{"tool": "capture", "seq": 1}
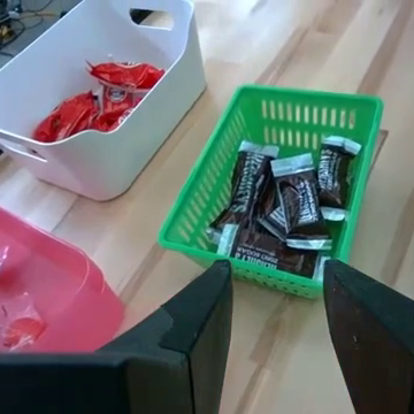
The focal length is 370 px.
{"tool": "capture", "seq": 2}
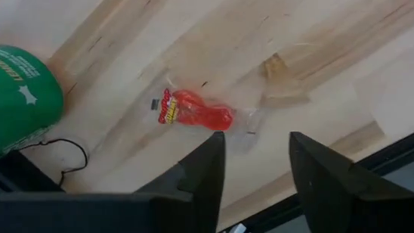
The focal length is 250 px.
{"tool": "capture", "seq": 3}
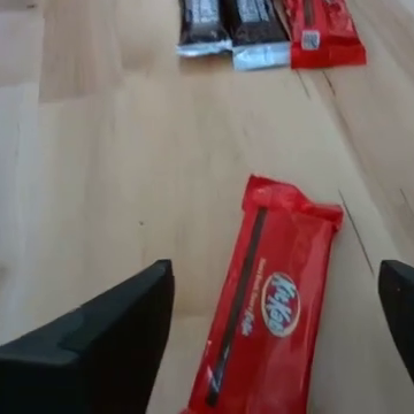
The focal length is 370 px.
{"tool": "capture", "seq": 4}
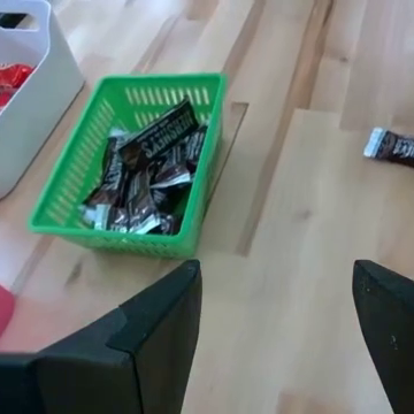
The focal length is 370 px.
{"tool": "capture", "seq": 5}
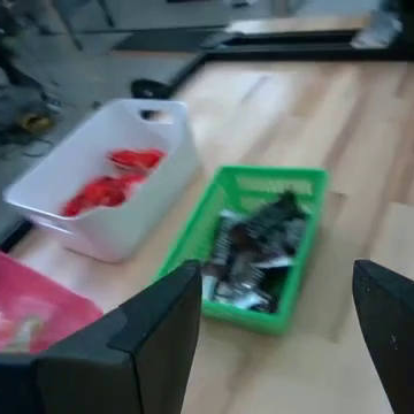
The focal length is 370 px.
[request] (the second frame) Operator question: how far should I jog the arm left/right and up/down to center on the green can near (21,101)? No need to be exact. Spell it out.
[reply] Left by thirteen centimetres; up by one centimetre
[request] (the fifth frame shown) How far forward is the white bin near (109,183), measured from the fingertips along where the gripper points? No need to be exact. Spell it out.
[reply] Thirty-five centimetres
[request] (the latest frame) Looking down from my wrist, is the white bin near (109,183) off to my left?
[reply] Yes
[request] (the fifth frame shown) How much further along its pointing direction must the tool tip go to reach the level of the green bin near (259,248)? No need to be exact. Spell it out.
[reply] Twenty centimetres
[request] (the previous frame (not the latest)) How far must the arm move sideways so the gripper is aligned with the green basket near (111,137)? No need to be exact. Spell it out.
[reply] Left by thirteen centimetres
